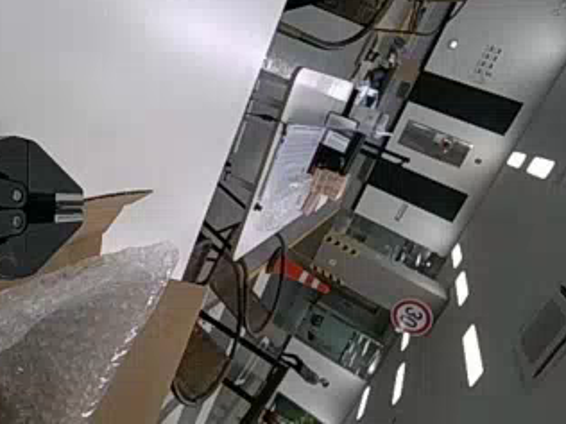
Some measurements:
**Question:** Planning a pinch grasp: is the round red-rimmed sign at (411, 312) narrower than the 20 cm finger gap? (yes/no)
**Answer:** No.

